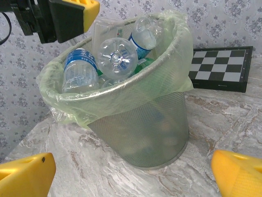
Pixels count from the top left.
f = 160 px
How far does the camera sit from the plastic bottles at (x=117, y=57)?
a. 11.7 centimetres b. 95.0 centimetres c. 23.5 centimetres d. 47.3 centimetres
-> c. 23.5 centimetres
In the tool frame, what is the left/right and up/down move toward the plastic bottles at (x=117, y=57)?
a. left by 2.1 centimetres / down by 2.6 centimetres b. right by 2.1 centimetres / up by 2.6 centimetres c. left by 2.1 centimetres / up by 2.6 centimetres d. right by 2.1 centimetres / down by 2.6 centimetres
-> c. left by 2.1 centimetres / up by 2.6 centimetres
